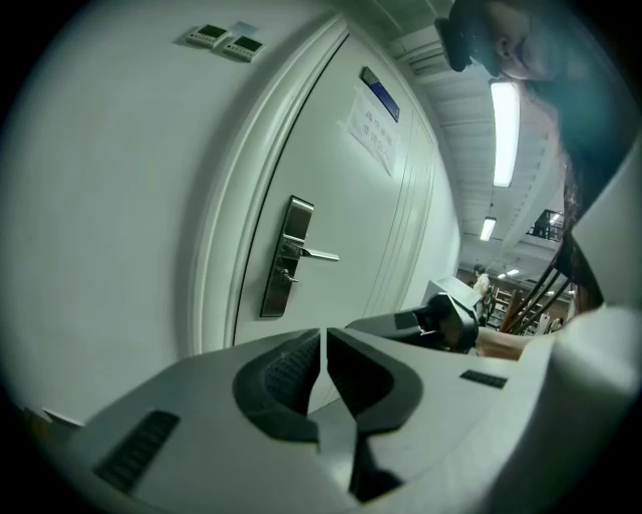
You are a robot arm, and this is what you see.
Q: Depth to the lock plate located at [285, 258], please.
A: 37.9 cm
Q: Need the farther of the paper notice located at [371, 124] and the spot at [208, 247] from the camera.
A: the paper notice located at [371, 124]
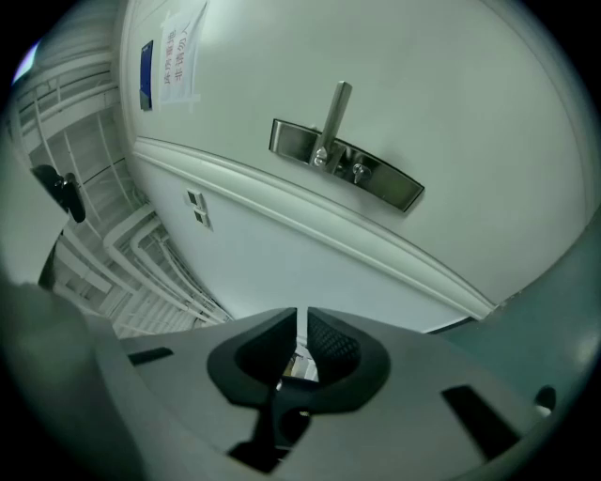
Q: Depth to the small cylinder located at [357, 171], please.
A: 24.9 cm
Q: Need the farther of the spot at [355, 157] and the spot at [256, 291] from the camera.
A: the spot at [256, 291]
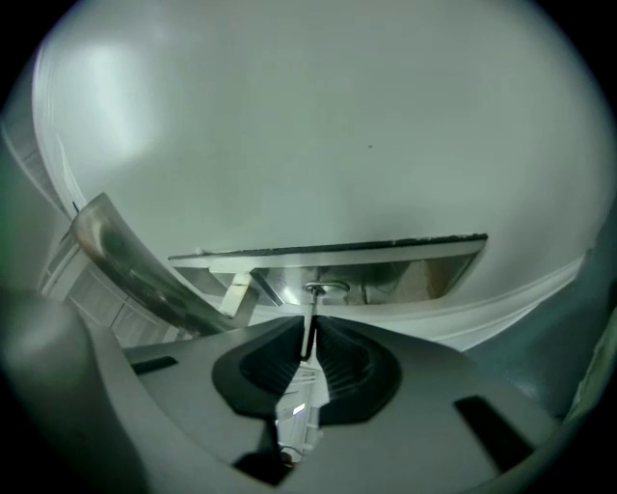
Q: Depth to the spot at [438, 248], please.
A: 7.6 cm
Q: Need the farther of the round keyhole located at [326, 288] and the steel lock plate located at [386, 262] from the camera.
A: the round keyhole
